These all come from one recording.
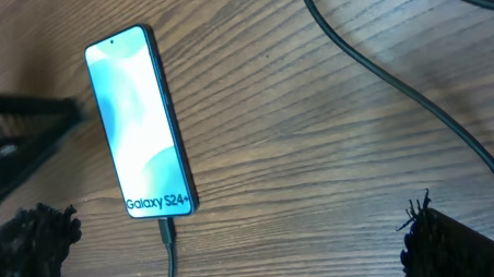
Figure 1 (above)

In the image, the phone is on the left.
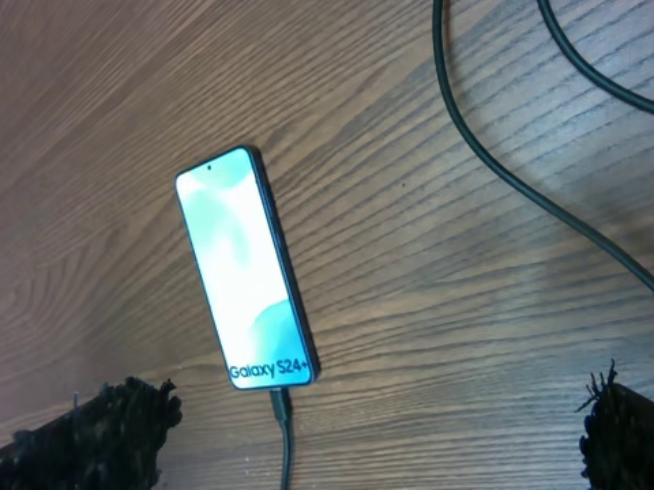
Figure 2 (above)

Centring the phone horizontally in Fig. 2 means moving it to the right.
